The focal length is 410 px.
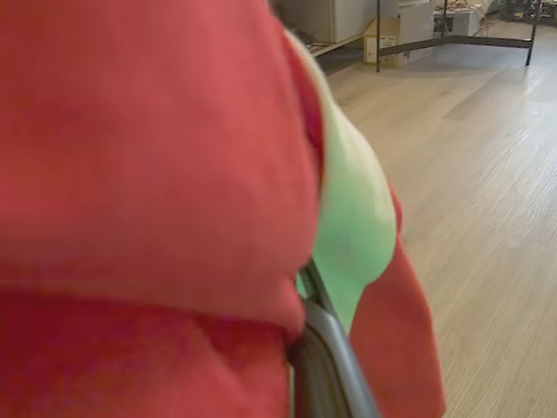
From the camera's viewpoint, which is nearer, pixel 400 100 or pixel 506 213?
pixel 506 213

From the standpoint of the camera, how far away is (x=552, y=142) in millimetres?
1255

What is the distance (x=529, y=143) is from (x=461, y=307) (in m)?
0.765

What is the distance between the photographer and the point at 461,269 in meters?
0.853

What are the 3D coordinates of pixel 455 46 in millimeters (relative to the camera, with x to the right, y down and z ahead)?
(1031, -947, 2332)

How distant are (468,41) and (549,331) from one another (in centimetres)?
179.0

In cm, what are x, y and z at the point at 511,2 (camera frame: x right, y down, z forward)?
(158.9, -141.0, 269.4)

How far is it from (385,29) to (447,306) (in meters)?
1.723

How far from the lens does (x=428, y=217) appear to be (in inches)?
39.76

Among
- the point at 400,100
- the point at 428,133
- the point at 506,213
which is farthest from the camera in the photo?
the point at 400,100

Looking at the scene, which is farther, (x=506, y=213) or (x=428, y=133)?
(x=428, y=133)

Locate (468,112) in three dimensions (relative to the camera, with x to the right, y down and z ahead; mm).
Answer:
(713, -363, 1522)

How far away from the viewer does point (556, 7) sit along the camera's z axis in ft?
7.850

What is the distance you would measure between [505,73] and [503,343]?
5.083 feet

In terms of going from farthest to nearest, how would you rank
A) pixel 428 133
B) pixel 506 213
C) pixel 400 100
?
pixel 400 100, pixel 428 133, pixel 506 213

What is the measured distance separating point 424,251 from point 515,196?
0.333 m

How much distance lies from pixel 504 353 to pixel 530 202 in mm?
486

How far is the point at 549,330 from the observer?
0.710 m

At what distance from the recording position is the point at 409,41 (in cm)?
210.4

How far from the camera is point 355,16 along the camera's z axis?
2074 millimetres

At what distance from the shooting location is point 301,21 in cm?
211.3

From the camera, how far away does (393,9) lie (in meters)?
2.026
